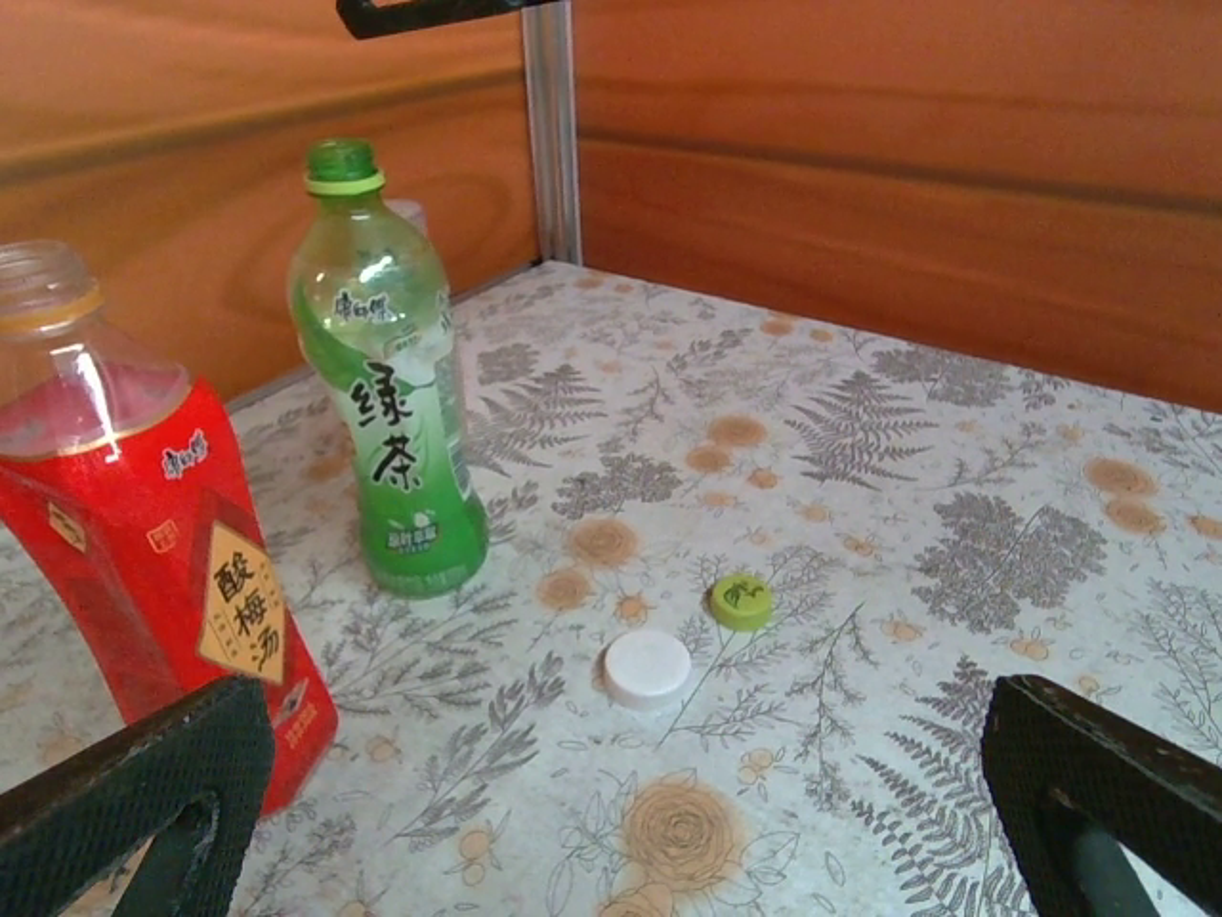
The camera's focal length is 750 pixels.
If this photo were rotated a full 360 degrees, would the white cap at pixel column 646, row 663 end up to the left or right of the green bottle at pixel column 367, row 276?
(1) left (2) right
2
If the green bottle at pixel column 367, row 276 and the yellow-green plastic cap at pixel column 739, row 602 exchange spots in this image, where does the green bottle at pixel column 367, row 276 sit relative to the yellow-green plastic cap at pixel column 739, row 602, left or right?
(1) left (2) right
2
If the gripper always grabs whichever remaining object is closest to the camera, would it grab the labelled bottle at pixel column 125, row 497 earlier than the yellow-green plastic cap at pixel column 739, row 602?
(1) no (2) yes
2
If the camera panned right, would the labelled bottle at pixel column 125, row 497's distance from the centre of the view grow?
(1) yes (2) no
1
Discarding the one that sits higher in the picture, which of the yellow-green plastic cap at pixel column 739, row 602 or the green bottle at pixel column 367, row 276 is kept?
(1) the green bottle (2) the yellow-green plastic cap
2
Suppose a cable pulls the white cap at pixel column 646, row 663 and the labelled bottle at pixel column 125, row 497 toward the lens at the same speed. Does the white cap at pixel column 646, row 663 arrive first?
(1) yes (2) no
2
